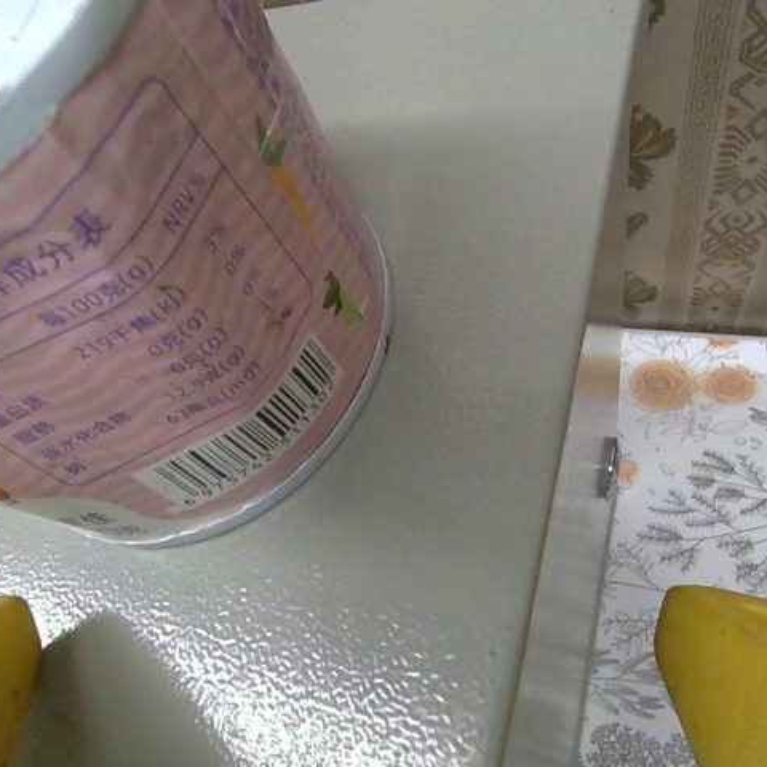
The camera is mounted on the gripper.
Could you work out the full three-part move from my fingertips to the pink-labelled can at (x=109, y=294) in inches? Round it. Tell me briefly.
Estimate: 1in left, 2in up and 1in back.
